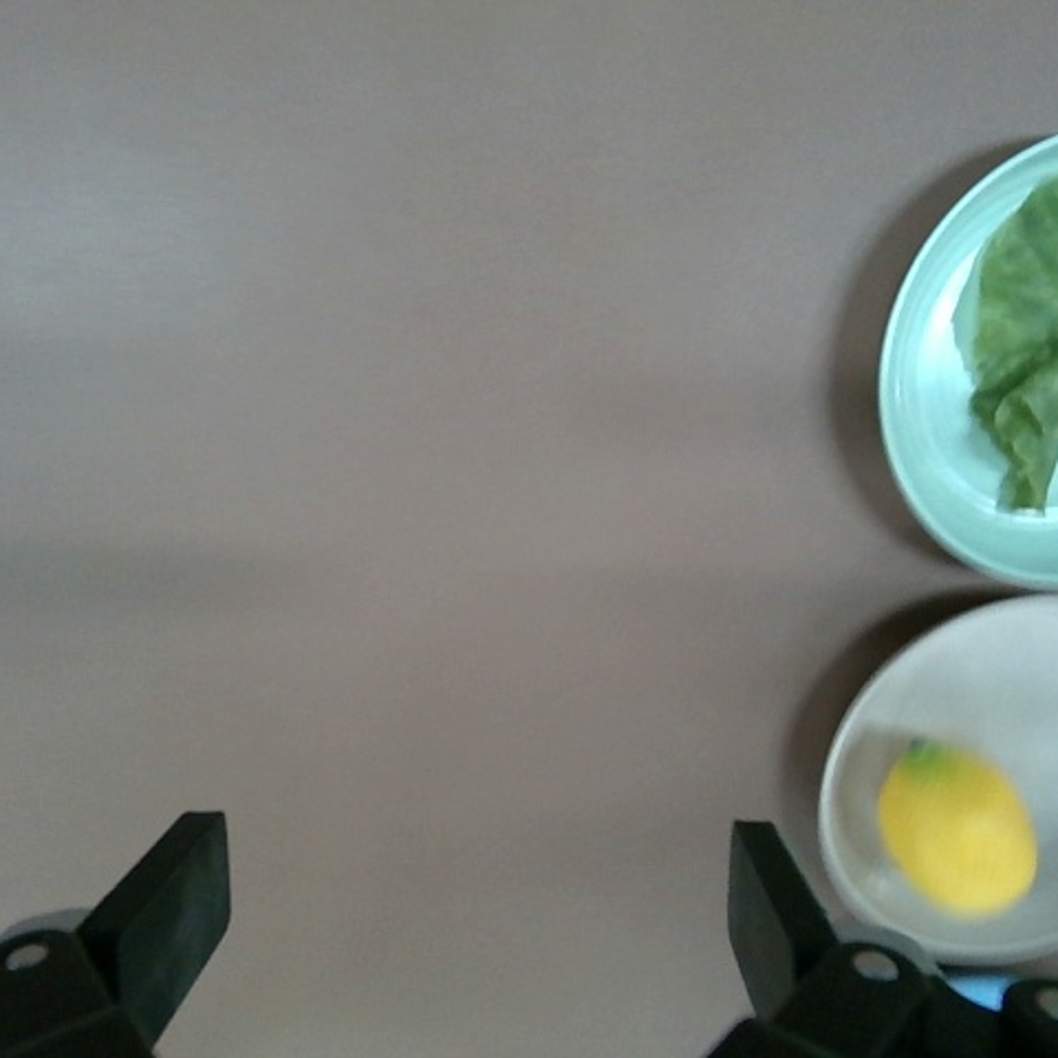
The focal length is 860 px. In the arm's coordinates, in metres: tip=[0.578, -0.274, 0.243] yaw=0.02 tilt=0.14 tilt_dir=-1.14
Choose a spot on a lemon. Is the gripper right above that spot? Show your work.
Lemon: at (955, 821)
Where the gripper would land: (480, 558)
Offset right in the image ≈ 0.213 m
Offset up in the image ≈ -0.118 m
Image right, in the arm's axes = (cos(yaw), sin(yaw)) = (cos(0.02), sin(0.02)) = (1.000, 0.020)
Image up, in the arm's axes = (-sin(yaw), cos(yaw)) = (-0.020, 1.000)
Move = offset right × image right + offset up × image up = 0.213 × (1.000, 0.020) + (-0.118) × (-0.020, 1.000) = (0.215, -0.114) m
Target = tip + move = (0.578, -0.274) + (0.215, -0.114) = (0.793, -0.388) m
Length of the move = √(0.215² + (-0.114)²) = 0.243 m
Lined up (within 0.02 m)? 0.243 ≥ 0.02, so no
